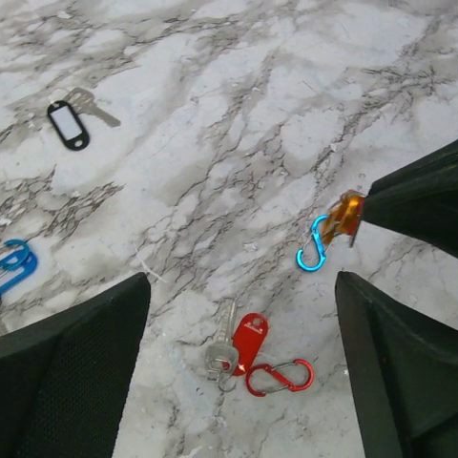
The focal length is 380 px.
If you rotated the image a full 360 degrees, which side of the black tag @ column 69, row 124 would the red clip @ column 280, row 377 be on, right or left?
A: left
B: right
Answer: B
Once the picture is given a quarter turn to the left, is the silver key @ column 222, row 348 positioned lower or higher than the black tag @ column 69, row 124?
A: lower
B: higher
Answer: B
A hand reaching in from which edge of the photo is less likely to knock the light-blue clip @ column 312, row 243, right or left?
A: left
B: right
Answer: A
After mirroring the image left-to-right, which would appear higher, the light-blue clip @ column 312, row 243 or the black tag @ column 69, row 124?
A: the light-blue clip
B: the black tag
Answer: B
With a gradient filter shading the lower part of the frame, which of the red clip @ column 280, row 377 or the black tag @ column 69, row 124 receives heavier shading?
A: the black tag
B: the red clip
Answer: B
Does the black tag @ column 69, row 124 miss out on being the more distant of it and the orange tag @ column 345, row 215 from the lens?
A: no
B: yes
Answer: A
